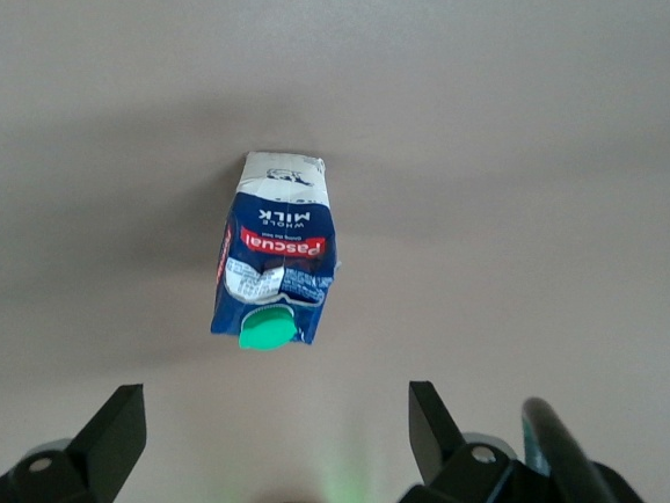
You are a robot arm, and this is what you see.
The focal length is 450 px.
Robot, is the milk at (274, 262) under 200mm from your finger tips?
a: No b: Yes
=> b
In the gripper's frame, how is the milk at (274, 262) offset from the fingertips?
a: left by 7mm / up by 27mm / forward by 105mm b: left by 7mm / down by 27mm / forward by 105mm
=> a
